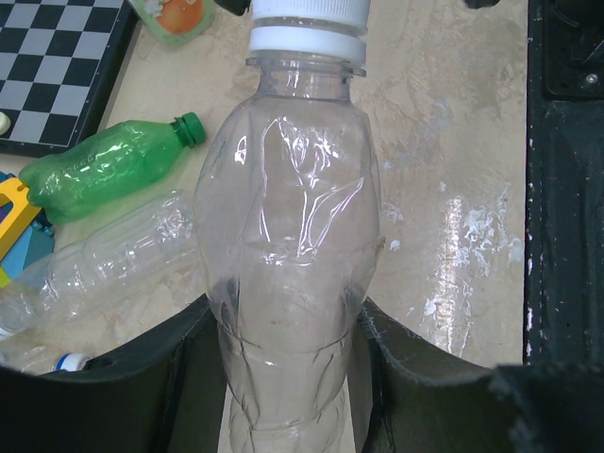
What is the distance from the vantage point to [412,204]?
33.0cm

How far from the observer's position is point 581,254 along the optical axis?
0.970ft

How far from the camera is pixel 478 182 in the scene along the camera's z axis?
0.328m

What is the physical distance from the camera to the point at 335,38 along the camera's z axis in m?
0.084

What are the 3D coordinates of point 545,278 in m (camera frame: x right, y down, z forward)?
(0.193, 0.040, 0.295)

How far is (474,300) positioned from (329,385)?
240 millimetres

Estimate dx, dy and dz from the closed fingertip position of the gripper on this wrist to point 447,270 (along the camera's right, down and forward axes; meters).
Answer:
(0.126, 0.010, 0.162)

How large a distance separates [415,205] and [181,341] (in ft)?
0.910

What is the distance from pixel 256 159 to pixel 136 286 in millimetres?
281

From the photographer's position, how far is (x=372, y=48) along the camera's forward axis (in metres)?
0.382

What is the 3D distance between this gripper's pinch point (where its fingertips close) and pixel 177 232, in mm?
174

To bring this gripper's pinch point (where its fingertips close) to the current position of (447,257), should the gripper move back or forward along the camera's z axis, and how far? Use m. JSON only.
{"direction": "forward", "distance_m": 0.165}

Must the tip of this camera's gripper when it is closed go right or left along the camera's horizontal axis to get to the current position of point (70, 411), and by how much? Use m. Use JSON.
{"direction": "left", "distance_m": 0.022}

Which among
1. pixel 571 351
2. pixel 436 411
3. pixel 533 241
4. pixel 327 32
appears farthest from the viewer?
pixel 533 241

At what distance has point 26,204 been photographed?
1.072ft

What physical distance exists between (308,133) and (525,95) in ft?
1.141

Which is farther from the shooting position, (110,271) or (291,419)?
(110,271)

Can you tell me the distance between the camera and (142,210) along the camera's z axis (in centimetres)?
29.8

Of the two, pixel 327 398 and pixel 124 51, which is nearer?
pixel 327 398

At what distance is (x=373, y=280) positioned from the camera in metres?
0.315

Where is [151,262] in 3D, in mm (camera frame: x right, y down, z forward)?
(-128, 27, 300)

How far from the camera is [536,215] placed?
12.24 inches

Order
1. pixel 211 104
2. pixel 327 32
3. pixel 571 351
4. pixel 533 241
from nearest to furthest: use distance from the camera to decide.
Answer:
pixel 327 32
pixel 571 351
pixel 533 241
pixel 211 104

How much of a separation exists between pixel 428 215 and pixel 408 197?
2.4 cm

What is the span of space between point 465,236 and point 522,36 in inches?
8.67

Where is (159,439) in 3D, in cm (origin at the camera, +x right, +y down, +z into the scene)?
(-2.8, 4.0, 6.9)

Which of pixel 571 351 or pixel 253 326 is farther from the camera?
pixel 571 351
